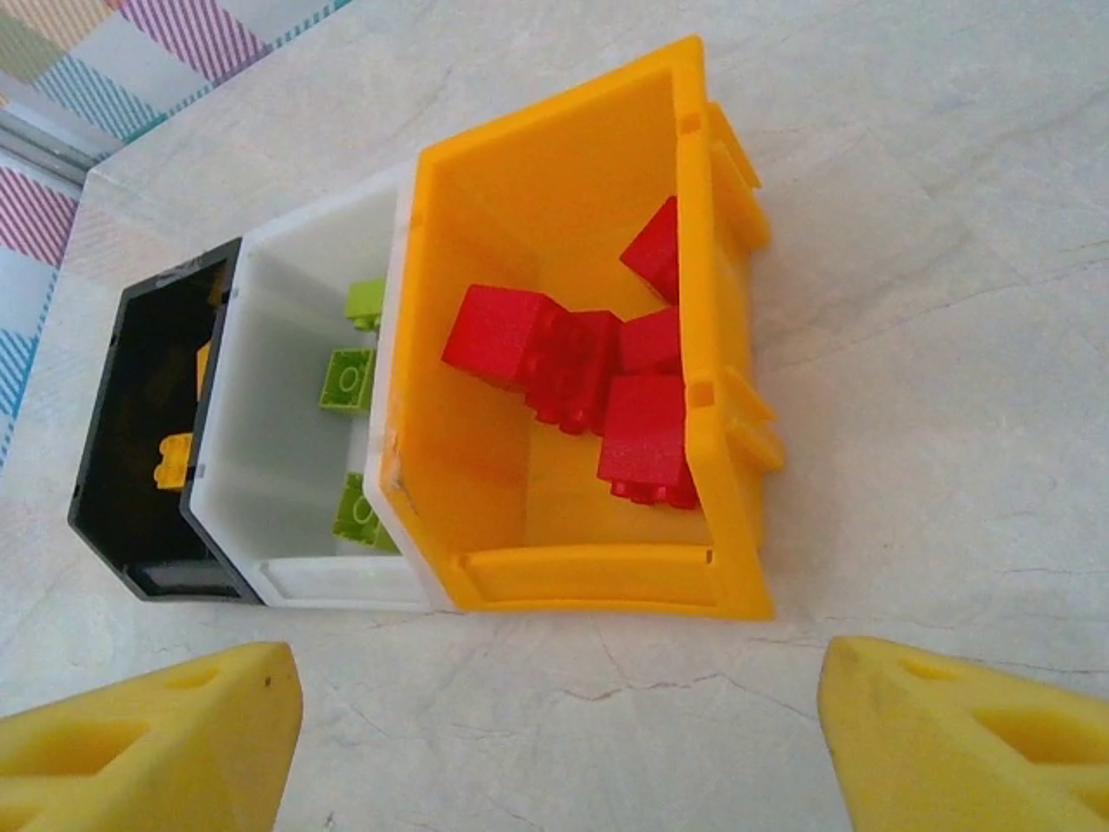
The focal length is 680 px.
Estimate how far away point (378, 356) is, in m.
0.258
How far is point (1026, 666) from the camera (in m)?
0.192
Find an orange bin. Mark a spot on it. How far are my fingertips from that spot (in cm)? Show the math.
Where the fingertips would meet: at (557, 675), depth ≈ 9.3 cm
Orange bin: at (572, 581), depth ≈ 23.2 cm
Ahead = object depth − fingertip depth = 23.2 − 9.3 = 13.9 cm
Right of the fingertips ≈ 0.7 cm
Down from the fingertips ≈ 2.0 cm
Straight-line distance = √(ahead² + right² + down²) = √(13.9² + 0.7² + 2.0²) = 14.1 cm
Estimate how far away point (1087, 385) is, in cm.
20.1
